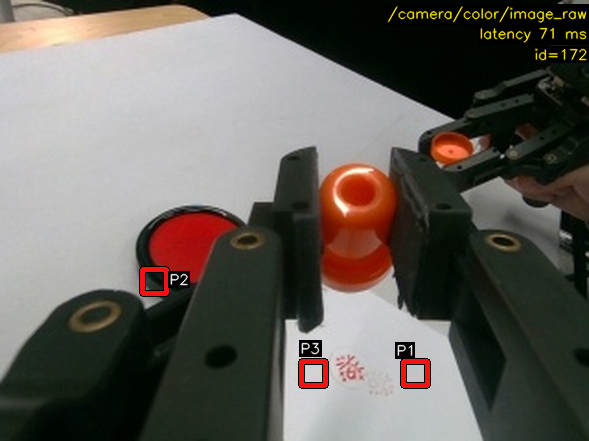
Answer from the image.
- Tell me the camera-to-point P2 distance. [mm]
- Approx. 213 mm
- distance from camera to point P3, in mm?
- Approx. 205 mm
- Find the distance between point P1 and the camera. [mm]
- Approx. 217 mm
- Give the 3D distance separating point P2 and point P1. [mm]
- Approx. 150 mm
